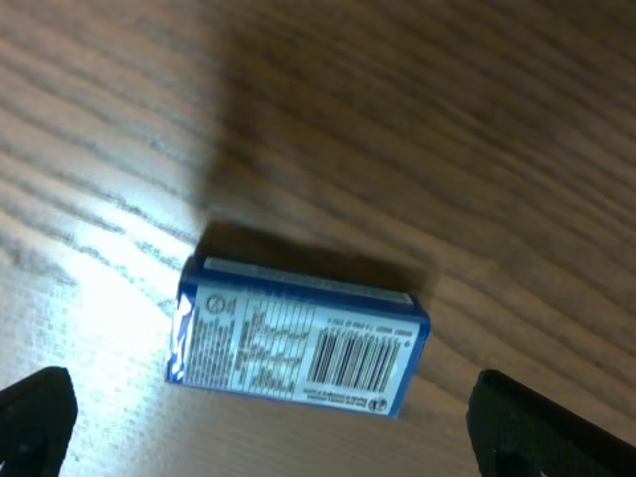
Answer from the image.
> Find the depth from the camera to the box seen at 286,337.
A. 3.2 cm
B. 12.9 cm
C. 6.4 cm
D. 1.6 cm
B
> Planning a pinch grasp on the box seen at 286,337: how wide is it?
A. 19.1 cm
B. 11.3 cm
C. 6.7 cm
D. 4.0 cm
D
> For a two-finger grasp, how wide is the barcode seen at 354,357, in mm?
24 mm.
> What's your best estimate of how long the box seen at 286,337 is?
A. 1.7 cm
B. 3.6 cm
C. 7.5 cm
C
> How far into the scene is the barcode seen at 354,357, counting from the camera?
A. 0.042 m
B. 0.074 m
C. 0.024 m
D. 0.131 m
D
